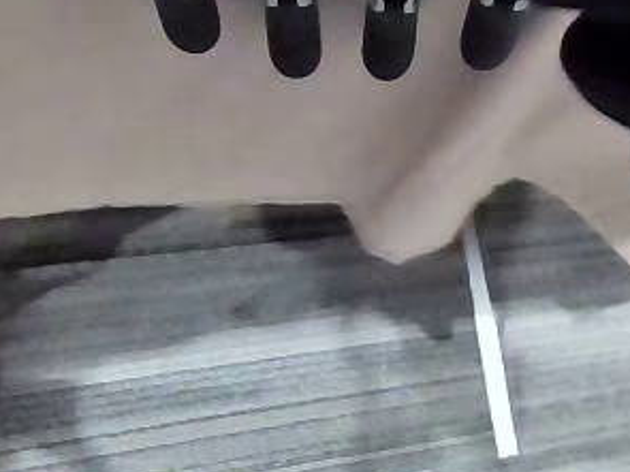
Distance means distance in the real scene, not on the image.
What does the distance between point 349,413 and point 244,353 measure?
0.102 m

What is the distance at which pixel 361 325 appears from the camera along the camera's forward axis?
0.586 meters

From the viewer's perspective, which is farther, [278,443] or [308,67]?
[278,443]

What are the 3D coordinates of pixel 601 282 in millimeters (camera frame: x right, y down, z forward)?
(284, 49, 614)

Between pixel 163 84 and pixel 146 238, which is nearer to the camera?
pixel 163 84

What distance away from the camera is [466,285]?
0.601m

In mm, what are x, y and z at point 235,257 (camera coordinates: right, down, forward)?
(-66, 17, 584)

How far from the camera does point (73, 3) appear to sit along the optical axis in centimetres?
14.7

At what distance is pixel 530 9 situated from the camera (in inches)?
5.40

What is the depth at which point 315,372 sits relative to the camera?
0.577 m

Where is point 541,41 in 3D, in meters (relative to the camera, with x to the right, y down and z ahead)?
(0.058, -0.050, 0.157)

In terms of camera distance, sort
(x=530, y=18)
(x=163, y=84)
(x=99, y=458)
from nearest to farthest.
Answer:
(x=530, y=18)
(x=163, y=84)
(x=99, y=458)

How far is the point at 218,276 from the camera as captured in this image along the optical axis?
0.580 metres

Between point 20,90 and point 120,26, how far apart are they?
0.140 ft

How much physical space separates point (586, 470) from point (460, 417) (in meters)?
0.130

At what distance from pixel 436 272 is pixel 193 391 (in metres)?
0.230

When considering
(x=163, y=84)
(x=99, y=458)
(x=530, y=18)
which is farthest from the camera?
(x=99, y=458)

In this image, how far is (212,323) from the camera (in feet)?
1.885

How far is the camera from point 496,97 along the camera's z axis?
0.184 m

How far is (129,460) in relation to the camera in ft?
1.823

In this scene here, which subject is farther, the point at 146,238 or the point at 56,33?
the point at 146,238

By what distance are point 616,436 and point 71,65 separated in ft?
1.938

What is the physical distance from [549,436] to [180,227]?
380mm
